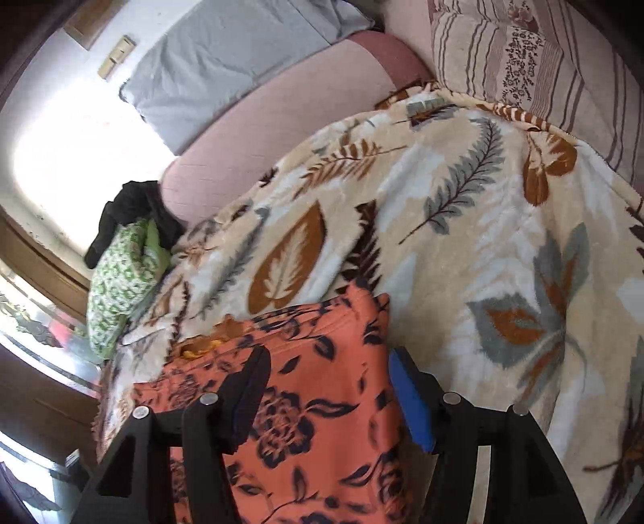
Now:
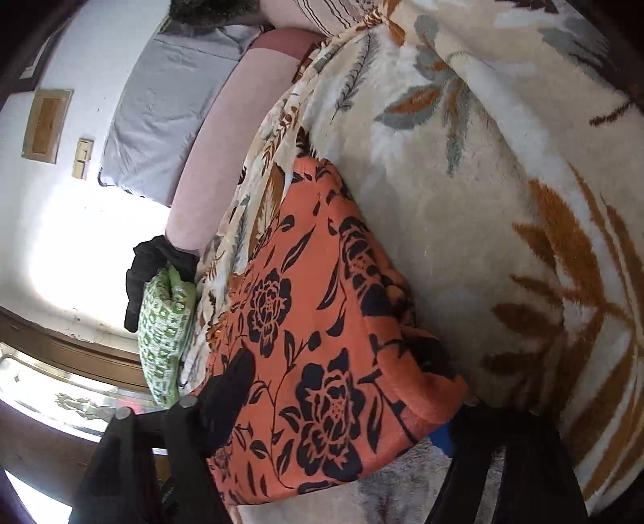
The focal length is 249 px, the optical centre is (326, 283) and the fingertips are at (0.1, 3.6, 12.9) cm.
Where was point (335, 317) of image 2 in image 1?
[359, 502]
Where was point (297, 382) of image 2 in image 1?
[304, 515]
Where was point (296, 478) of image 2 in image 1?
out of view
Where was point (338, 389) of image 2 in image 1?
out of view
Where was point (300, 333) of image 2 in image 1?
[315, 484]
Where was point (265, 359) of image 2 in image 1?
[266, 469]
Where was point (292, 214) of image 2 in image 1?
[333, 343]
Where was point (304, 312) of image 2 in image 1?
[325, 471]
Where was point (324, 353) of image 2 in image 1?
[339, 515]
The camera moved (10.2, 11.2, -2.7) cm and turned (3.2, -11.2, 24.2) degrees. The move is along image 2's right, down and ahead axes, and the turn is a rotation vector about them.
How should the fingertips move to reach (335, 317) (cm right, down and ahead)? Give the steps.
Same point in image 1: (359, 502)
Lens distortion: too large to triangulate
Estimated depth ≈ 12.9 cm
Right of the camera = (x - centre x) · depth / focal length = (335 - 326) · 12.9 / 249 = 0.5 cm
Down from the camera = (y - centre y) · depth / focal length = (317 - 283) · 12.9 / 249 = 1.8 cm
Offset = (right, down, depth) - fingertips = (0.5, 1.8, 12.9) - (0.1, 3.6, 12.9) = (0.4, -1.8, 0.0) cm
Between the fingers? no
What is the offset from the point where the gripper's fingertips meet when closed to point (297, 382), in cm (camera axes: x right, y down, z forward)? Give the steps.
Same point in image 1: (304, 515)
Lens distortion: too large to triangulate
Estimated depth ≈ 14.4 cm
Right of the camera ≈ -1.8 cm
Down from the camera ≈ 6.1 cm
Offset = (right, down, depth) - fingertips = (-1.8, 6.1, 14.4) - (0.1, 3.6, 12.9) = (-1.9, 2.5, 1.5) cm
Between the fingers? no
